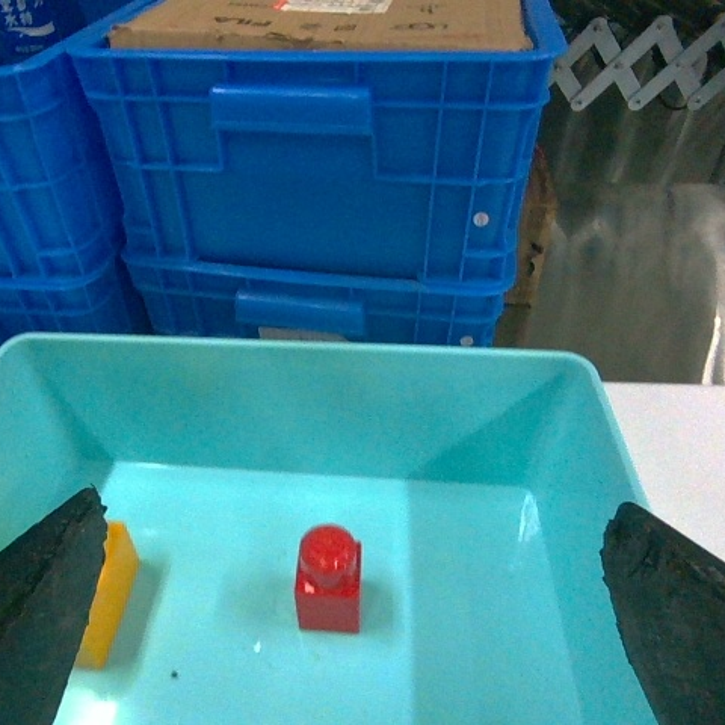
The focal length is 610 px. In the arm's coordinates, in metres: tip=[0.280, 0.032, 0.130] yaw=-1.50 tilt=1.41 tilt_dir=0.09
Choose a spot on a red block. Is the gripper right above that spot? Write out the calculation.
Red block: pixel (328, 577)
Spot straight below the gripper: below the picture
Error right in the picture ~ -0.009 m
Error up in the picture ~ 0.091 m
Picture right, in the arm's axes = (cos(yaw), sin(yaw)) = (cos(-1.50), sin(-1.50)) = (0.071, -0.997)
Picture up, in the arm's axes = (-sin(yaw), cos(yaw)) = (0.997, 0.071)
Move = error right * picture right + error up * picture up = -0.009 * (0.071, -0.997) + 0.091 * (0.997, 0.071) = (0.090, 0.015) m
New position = tip + move = (0.280, 0.032) + (0.090, 0.015) = (0.370, 0.047) m
Distance to move = sqrt(0.090**2 + 0.015**2) = 0.091 m
Lined up (within 0.02 m)? 0.091 >= 0.02, so no
